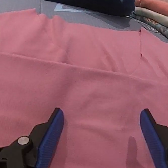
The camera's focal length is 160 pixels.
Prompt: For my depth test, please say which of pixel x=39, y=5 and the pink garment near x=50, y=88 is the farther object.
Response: pixel x=39, y=5

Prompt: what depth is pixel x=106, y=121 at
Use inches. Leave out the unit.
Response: 5.2

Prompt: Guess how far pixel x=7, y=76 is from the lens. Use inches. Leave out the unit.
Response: 4.9

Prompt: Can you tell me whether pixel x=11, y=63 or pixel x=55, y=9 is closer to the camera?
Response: pixel x=11, y=63

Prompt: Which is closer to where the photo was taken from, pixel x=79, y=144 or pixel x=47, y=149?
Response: pixel x=47, y=149

